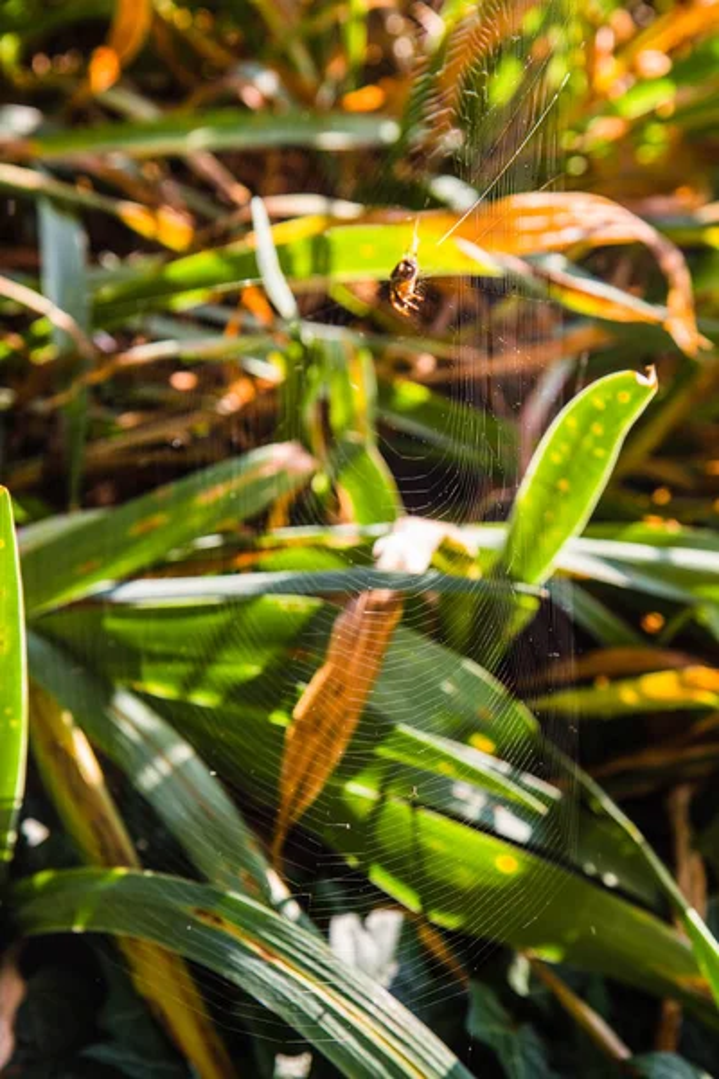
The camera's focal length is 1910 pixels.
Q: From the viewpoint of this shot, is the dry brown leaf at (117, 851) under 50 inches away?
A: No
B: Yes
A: B: Yes
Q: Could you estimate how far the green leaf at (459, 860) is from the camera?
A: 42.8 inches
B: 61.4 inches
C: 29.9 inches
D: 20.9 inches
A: D: 20.9 inches
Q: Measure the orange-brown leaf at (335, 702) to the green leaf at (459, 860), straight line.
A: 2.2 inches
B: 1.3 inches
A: A: 2.2 inches
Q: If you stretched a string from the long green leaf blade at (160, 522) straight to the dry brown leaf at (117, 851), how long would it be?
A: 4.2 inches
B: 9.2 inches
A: A: 4.2 inches
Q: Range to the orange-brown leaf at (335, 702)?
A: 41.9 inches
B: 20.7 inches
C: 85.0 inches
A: B: 20.7 inches
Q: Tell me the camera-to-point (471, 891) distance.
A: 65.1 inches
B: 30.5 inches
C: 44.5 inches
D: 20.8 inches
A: D: 20.8 inches
